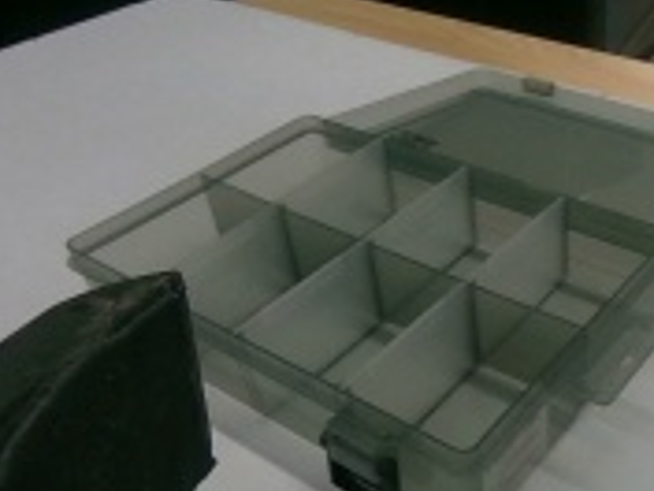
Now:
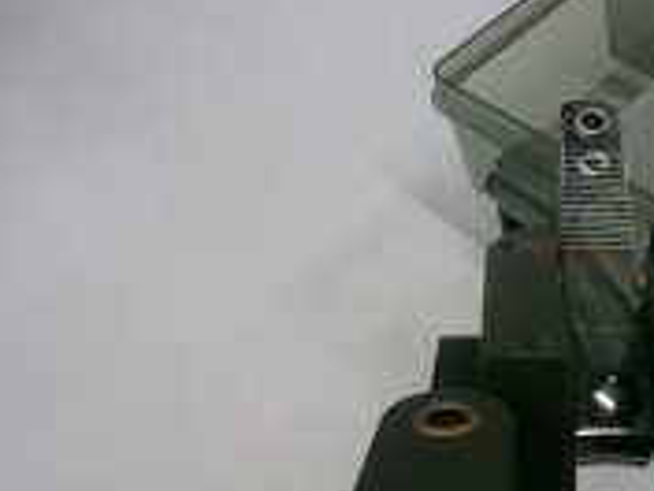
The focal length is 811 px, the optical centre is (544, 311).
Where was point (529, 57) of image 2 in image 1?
[148, 240]
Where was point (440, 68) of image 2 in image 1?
[72, 243]
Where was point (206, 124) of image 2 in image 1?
out of view
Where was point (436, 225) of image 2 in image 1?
hidden
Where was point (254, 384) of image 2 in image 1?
out of view
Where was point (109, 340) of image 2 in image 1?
out of view
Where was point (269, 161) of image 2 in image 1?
out of view
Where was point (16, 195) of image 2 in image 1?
out of view
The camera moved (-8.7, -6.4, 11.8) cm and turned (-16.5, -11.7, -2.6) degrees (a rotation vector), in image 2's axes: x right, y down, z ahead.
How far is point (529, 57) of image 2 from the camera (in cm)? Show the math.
Match in image 1: (148, 240)
Lens distortion: small
Without the rotation = (148, 240) rotated by (16.5, 11.7, 2.6) degrees = (327, -9)
Parallax in x = 327 - 529 = -202 px
Pixels from centre = 327 - 544 = -217 px
Depth = (focal length · move right - pixels from centre · move ahead) / parallax = (811 · (-8.7) - (-217) · 11.8) / (-202) = (-7055.7 - (-2560.6)) / (-202) = -4495.1 / (-202) = 22.3 cm
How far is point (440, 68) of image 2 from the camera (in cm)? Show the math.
Match in image 1: (72, 243)
Lens distortion: small
Without the rotation = (72, 243) rotated by (16.5, 11.7, 2.6) degrees = (258, -5)
Parallax in x = 258 - 440 = -182 px
Pixels from centre = 258 - 544 = -286 px
Depth = (focal length · move right - pixels from centre · move ahead) / parallax = (811 · (-8.7) - (-286) · 11.8) / (-182) = (-7055.7 - (-3374.8)) / (-182) = -3680.9 / (-182) = 20.2 cm
